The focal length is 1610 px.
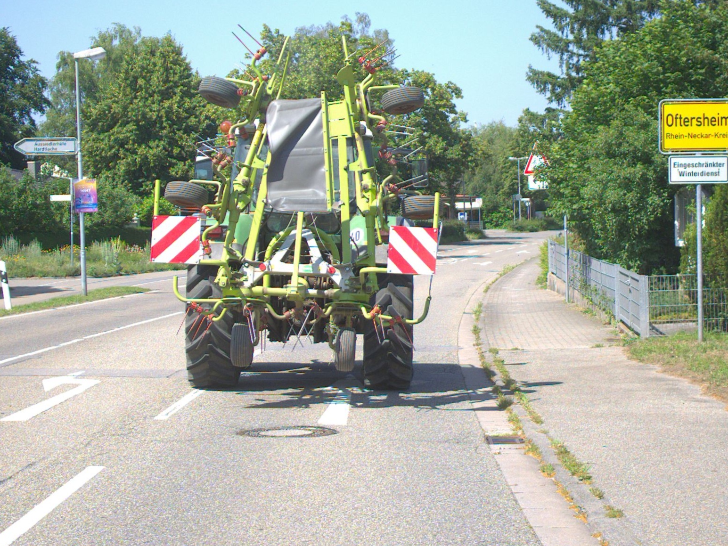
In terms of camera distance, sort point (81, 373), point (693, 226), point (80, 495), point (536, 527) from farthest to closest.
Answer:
1. point (693, 226)
2. point (81, 373)
3. point (80, 495)
4. point (536, 527)

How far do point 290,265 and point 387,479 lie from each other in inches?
162

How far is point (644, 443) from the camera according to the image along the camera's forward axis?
12.0m

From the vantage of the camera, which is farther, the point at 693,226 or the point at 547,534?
the point at 693,226

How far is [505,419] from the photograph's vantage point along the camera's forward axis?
14290mm

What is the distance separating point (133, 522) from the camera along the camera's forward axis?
9.00 meters

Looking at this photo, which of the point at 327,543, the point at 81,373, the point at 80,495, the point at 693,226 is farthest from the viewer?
the point at 693,226

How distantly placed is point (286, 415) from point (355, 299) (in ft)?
3.91

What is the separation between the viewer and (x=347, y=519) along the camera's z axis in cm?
906

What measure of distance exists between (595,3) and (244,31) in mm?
54128

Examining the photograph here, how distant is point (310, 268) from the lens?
1426cm

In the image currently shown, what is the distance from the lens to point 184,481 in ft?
34.2

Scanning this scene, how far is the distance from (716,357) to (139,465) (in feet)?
30.2

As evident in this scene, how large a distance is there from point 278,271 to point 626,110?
13.8 m

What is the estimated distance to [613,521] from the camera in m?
8.88

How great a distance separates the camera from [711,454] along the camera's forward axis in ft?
36.8

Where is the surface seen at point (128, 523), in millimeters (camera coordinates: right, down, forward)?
(-1298, 1374, 8897)

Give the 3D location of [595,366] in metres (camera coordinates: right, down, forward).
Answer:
(2.71, 1.08, 18.88)

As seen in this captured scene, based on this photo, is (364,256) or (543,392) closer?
(364,256)

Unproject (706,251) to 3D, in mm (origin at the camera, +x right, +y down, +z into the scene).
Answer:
(4619, -292, 21814)

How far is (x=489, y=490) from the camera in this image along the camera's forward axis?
403 inches

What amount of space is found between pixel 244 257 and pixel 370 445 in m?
2.73

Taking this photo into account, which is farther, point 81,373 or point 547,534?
point 81,373
